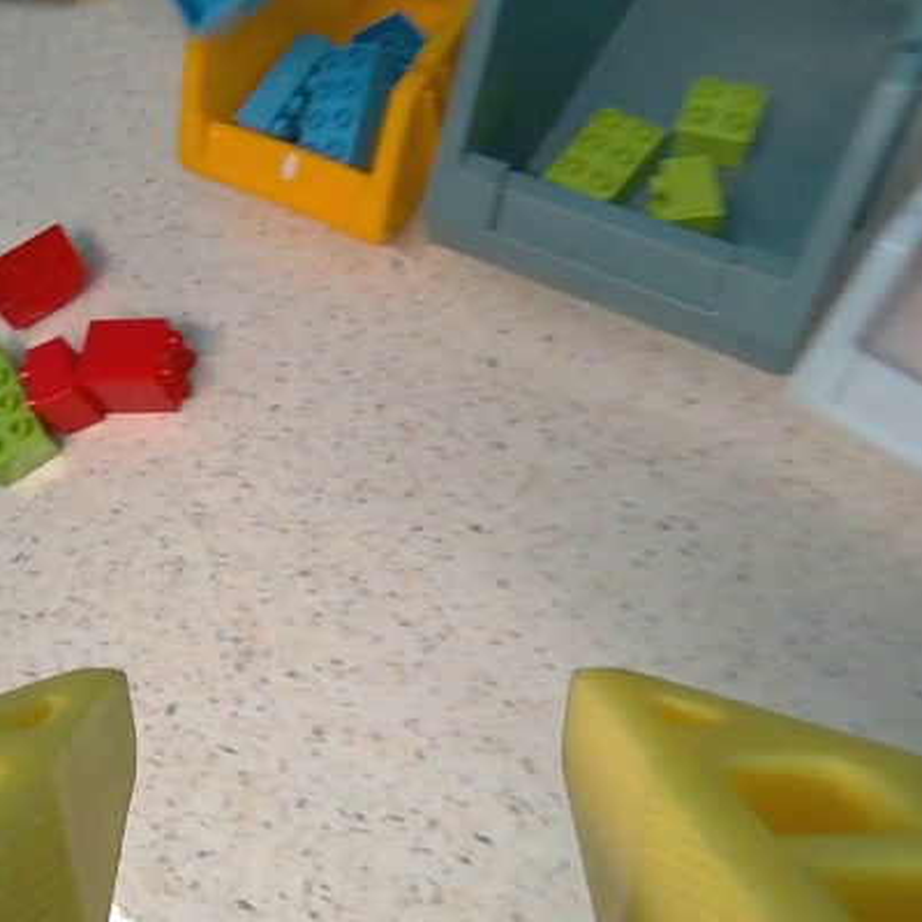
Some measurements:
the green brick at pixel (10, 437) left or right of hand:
Left
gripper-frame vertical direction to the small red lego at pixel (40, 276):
Down
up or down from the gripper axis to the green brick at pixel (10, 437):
Down
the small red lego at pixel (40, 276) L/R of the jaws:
Left
